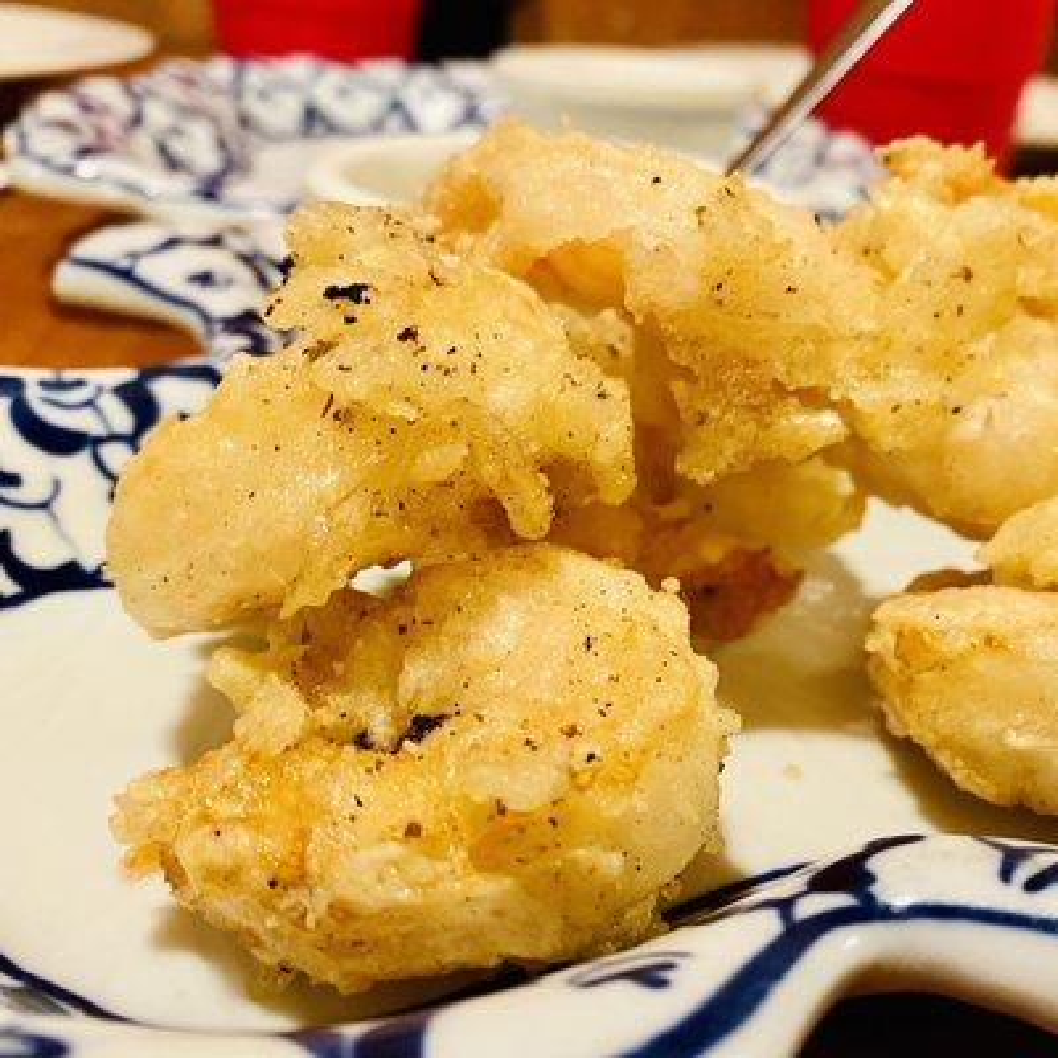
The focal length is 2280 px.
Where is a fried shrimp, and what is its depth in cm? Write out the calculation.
Pixel: (448, 773)
Endpoints: (130, 863), (712, 694)
Size in the image = √((712 - 130)² + (863 - 694)²) = 606 px
Real size ≈ 5.2 cm
Distance from the camera = focal length · real size / size in the image = 2280 · 5.2 / 606 = 19.6 cm
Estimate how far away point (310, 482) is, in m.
0.208
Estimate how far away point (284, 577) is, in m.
0.209
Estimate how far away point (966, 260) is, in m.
0.243
